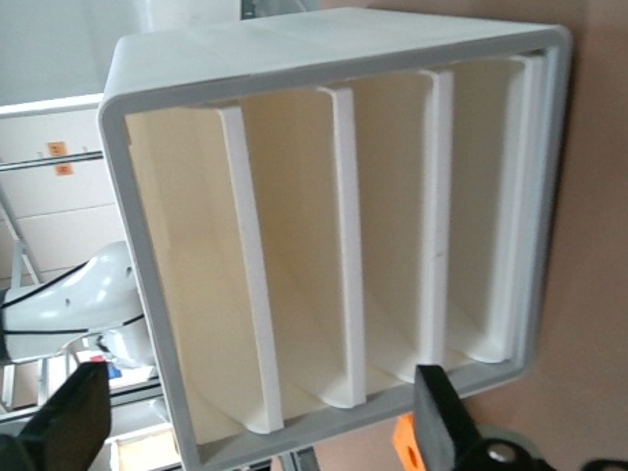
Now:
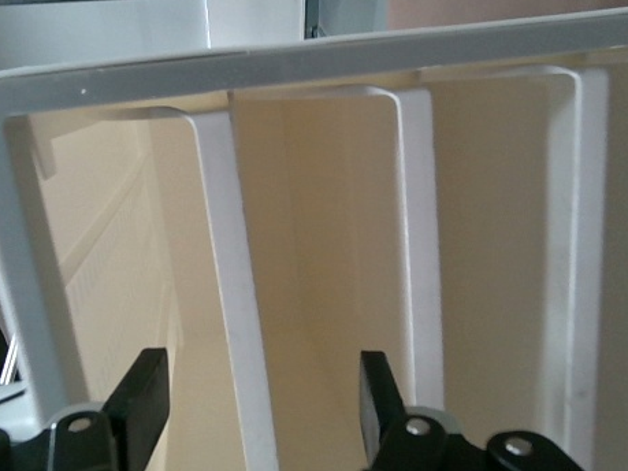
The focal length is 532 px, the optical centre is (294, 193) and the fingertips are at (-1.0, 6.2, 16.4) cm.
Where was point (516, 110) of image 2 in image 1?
[407, 86]
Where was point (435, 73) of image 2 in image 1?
[355, 78]
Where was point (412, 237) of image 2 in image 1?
[344, 187]
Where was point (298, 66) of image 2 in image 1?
[279, 80]
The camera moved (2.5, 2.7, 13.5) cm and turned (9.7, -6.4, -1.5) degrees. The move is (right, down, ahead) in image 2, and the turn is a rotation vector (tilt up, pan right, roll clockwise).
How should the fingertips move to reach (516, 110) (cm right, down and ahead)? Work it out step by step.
Match in image 1: (407, 86)
Lens distortion: small
Corrected for the turn = (407, 86) rotated by (-9.7, 6.4, 1.5) degrees = (470, 180)
Disparity in y = 180 - 110 = 70 px
Pixels from centre = 180 - 193 = -13 px
Depth = (focal length * move down - pixels from centre * move ahead) / disparity = (532 * 2.7 - (-13) * 13.5) / 70 = (1436.4 - (-175.5)) / 70 = 1611.9 / 70 = 23.0 cm
Right of the camera = (x - centre x) * depth / focal length = (516 - 294) * 23.0 / 532 = 9.6 cm
Down from the camera = (y - centre y) * depth / focal length = (110 - 193) * 23.0 / 532 = -3.6 cm
Offset = (right, down, depth) - fingertips = (9.6, -3.6, 23.0) - (-1.0, 6.2, 16.4) = (10.6, -9.8, 6.6) cm
Between the fingers? no
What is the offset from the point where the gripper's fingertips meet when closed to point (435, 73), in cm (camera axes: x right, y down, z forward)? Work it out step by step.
Match in image 1: (355, 78)
Lens distortion: small
Corrected for the turn = (355, 78) rotated by (-9.7, 6.4, 1.5) degrees = (416, 171)
Disparity in y = 171 - 73 = 98 px
Pixels from centre = 171 - 193 = -22 px
Depth = (focal length * move down - pixels from centre * move ahead) / disparity = (532 * 2.7 - (-22) * 13.5) / 98 = (1436.4 - (-297)) / 98 = 1733.4 / 98 = 17.7 cm
Right of the camera = (x - centre x) * depth / focal length = (435 - 294) * 17.7 / 532 = 4.7 cm
Down from the camera = (y - centre y) * depth / focal length = (73 - 193) * 17.7 / 532 = -4.0 cm
Offset = (right, down, depth) - fingertips = (4.7, -4.0, 17.7) - (-1.0, 6.2, 16.4) = (5.7, -10.2, 1.3) cm
Between the fingers? no
